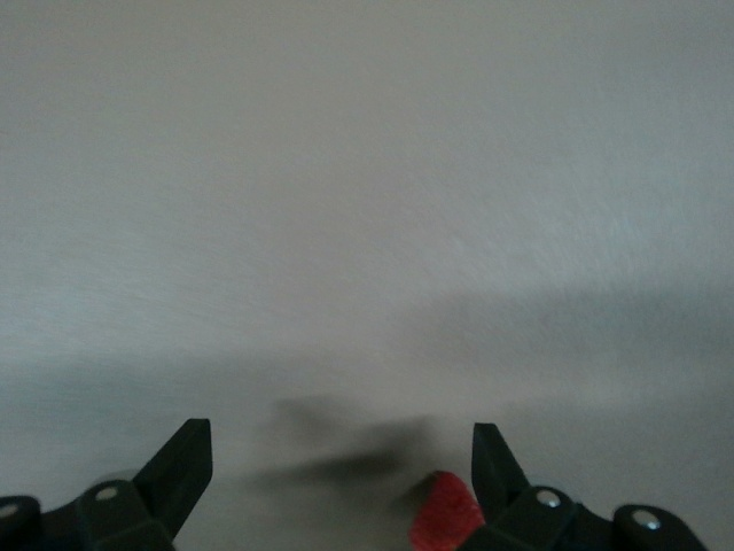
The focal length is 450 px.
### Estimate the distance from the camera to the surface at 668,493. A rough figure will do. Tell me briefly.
7 in.

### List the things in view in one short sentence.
Two black gripper fingers and a red strawberry-like object are in view against a plain grey surface.

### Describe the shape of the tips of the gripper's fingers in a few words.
Angular and wedge-like.

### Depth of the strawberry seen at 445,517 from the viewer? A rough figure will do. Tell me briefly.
7 in from the camera.

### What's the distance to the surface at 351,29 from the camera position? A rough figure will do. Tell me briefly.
Maybe 8 in.

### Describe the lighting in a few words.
Dim, with soft shadows.

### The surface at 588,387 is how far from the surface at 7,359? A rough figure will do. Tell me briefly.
Looks like 10 in.

